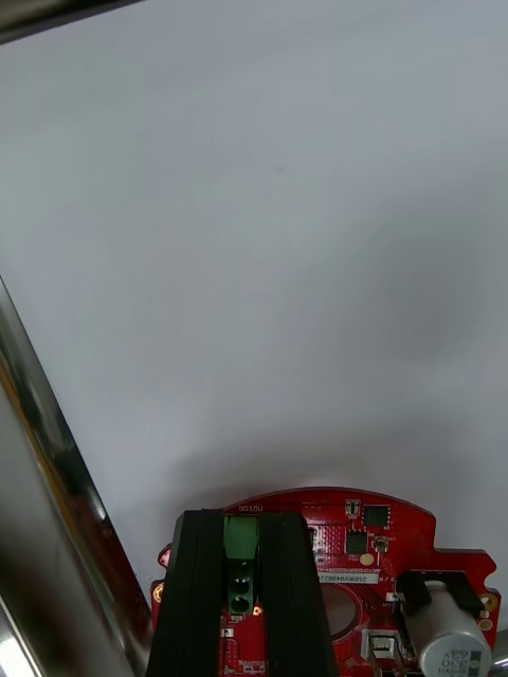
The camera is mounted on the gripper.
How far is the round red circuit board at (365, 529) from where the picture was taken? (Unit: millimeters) 112
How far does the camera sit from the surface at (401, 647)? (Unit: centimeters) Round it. 11
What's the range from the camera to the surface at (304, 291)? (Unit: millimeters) 114
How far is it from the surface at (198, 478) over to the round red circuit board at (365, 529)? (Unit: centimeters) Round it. 5
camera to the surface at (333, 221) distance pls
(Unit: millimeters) 111
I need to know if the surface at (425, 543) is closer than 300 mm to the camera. Yes.
